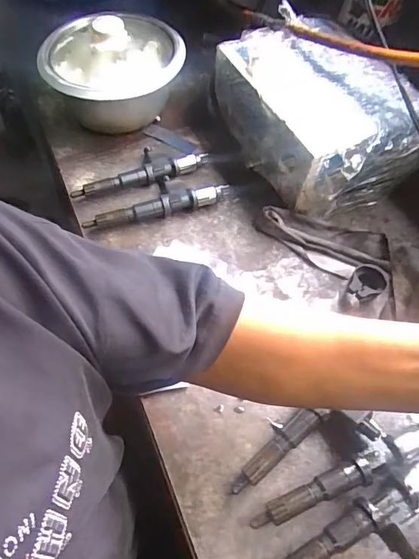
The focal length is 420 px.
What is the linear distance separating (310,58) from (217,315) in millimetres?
457

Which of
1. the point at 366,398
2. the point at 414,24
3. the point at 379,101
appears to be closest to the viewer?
the point at 366,398

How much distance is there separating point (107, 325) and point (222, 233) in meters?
0.339

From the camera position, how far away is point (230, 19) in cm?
68.6

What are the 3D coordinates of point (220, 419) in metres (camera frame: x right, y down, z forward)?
(0.010, 0.152, 0.456)

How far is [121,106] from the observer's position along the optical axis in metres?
0.584

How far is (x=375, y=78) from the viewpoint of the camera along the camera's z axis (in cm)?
58.2

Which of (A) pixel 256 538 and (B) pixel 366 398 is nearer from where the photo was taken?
(B) pixel 366 398

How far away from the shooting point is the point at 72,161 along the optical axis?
0.645 metres

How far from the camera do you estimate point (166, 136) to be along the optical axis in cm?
67.7

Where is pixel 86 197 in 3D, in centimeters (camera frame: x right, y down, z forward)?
(-18.3, -12.2, 59.9)

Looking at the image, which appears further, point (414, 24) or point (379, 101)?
point (414, 24)

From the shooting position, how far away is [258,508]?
41.9 centimetres

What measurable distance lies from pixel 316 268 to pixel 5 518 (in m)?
0.463

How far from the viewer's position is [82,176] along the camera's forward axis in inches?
24.69

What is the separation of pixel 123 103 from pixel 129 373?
1.387ft

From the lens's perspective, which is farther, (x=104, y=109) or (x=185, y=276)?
(x=104, y=109)

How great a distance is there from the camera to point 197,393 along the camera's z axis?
468mm

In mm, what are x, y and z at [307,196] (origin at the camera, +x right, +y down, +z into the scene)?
(127, -110, 569)

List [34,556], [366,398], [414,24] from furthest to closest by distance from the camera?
[414,24] > [366,398] > [34,556]

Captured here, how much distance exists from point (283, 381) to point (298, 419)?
143 mm

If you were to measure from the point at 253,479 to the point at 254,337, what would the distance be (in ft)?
0.585

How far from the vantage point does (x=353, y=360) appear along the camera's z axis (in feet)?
0.998
